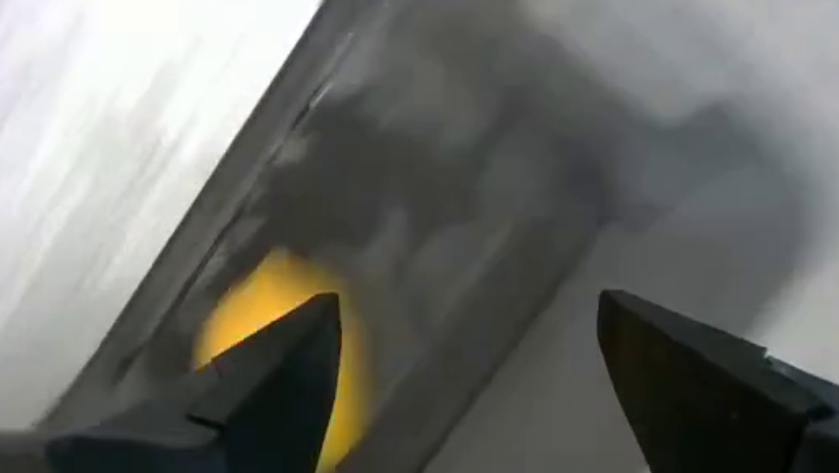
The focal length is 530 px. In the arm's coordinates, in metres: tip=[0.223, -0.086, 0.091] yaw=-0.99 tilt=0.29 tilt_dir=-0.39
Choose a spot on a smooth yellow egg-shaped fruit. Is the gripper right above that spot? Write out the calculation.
Smooth yellow egg-shaped fruit: pixel (288, 279)
Where the gripper would land: (384, 230)
Offset right in the image ≈ -0.037 m
Offset up in the image ≈ -0.018 m
Image right, in the arm's axes = (cos(yaw), sin(yaw)) = (cos(-0.99), sin(-0.99)) = (0.549, -0.836)
Image up, in the arm's axes = (-sin(yaw), cos(yaw)) = (0.836, 0.549)
Move = offset right × image right + offset up × image up = -0.037 × (0.549, -0.836) + (-0.018) × (0.836, 0.549) = (-0.035, 0.021) m
New position = tip + move = (0.223, -0.086) + (-0.035, 0.021) = (0.188, -0.065) m
Distance to move = √((-0.035)² + 0.021²) = 0.041 m
Lined up (within 0.02 m)? 0.041 ≥ 0.02, so no
